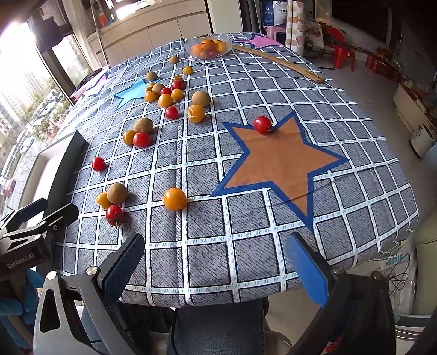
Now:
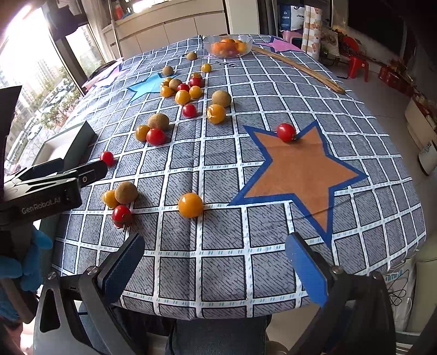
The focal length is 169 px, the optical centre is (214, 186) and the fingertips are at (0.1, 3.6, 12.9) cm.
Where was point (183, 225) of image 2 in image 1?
[169, 218]
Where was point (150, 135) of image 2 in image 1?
[136, 139]
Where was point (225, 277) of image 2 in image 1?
[209, 263]
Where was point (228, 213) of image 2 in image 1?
[209, 204]
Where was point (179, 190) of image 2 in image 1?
[164, 186]
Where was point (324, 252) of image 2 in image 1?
[306, 235]
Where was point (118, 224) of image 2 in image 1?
[111, 222]
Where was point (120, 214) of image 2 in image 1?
[112, 213]
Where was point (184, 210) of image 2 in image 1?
[169, 203]
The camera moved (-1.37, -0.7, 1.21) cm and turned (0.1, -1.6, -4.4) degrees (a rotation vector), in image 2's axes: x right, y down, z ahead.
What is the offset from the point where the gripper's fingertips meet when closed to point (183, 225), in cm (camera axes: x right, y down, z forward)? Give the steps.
Match in image 1: (169, 218)
Lens distortion: too large to triangulate
Depth ≈ 14.6 cm
Right of the camera ≈ -2.8 cm
Down from the camera ≈ 3.5 cm
Offset = (right, down, depth) - fingertips = (-2.8, 3.5, 14.6) - (0.1, 3.6, 12.9) = (-2.9, -0.1, 1.7) cm
Is that point where the fingertips would close? no
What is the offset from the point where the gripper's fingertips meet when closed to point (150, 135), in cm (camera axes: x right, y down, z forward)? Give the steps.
Match in image 1: (136, 139)
Lens distortion: too large to triangulate
Depth ≈ 19.0 cm
Right of the camera ≈ -7.8 cm
Down from the camera ≈ -6.3 cm
Offset = (right, down, depth) - fingertips = (-7.8, -6.3, 19.0) - (0.1, 3.6, 12.9) = (-7.9, -9.9, 6.1) cm
Is that point where the fingertips would close? no
